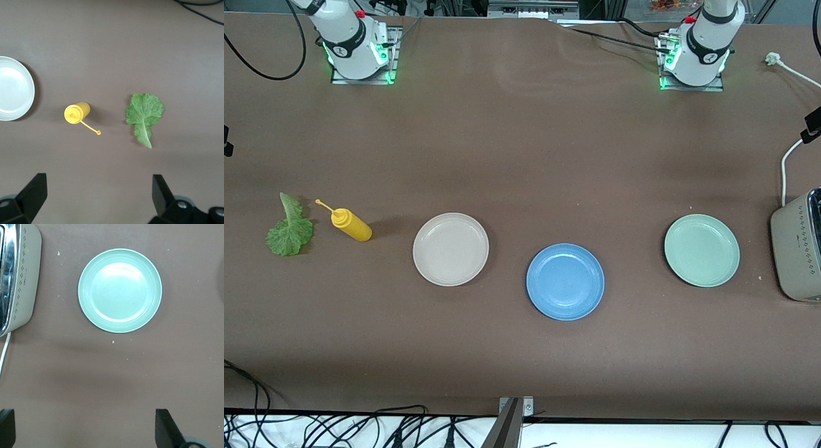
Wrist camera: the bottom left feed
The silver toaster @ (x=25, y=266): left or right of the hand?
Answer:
left
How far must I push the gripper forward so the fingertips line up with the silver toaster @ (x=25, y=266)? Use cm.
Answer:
30 cm
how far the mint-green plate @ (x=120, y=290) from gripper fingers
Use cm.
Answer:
45 cm
